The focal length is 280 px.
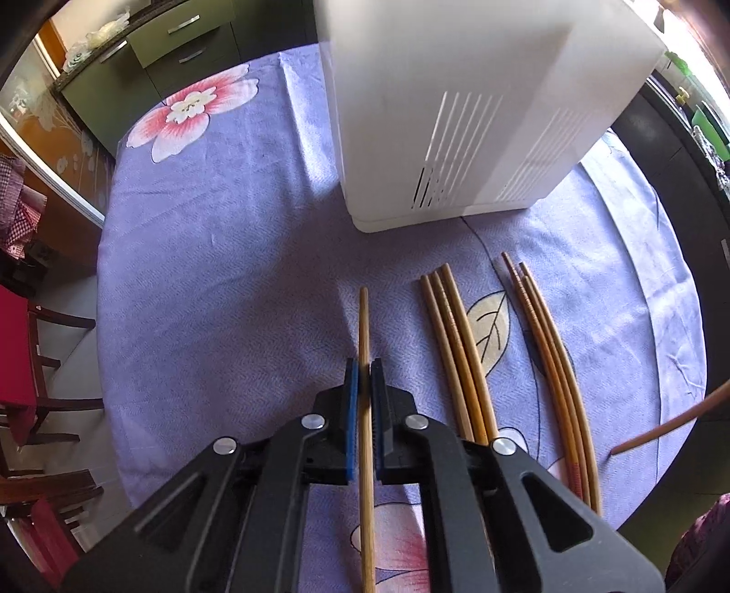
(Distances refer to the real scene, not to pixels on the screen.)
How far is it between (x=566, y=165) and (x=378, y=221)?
117mm

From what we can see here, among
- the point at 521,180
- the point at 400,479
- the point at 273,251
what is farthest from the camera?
the point at 273,251

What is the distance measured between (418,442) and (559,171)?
156 mm

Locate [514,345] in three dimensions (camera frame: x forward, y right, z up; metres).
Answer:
(0.142, 0.087, -0.027)

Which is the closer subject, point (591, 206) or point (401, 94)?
point (401, 94)

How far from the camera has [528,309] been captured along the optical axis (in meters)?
0.144

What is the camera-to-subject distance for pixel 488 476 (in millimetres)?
60

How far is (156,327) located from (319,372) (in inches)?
4.38

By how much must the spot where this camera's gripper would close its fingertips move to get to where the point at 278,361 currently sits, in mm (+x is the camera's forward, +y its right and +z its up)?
(10, -44, 2)

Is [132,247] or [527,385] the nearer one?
[527,385]

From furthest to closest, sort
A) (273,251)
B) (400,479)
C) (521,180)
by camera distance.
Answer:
1. (273,251)
2. (521,180)
3. (400,479)

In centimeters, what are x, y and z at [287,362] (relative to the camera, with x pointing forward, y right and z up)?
(14.0, -3.9, -3.3)

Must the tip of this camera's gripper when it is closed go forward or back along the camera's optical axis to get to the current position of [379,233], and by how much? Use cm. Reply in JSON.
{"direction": "forward", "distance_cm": 2.8}

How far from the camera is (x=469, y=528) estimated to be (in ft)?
0.132

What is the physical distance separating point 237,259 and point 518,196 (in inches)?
6.85

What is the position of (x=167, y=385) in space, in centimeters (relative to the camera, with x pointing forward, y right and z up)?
(13.4, -11.8, -5.2)

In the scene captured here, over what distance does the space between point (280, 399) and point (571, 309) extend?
0.187 metres

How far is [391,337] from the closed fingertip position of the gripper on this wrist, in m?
0.024

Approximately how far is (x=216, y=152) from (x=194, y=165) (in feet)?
0.069

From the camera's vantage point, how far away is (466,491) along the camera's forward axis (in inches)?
2.01

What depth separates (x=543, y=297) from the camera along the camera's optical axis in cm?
15.0

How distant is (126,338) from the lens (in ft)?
0.462

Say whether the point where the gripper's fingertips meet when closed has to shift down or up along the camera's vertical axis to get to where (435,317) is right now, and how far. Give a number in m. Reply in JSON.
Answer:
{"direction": "up", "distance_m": 0.025}

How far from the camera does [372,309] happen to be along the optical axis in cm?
14.7

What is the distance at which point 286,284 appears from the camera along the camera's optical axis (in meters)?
0.151

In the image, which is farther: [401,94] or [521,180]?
[521,180]

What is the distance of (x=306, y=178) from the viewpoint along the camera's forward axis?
6.68 inches
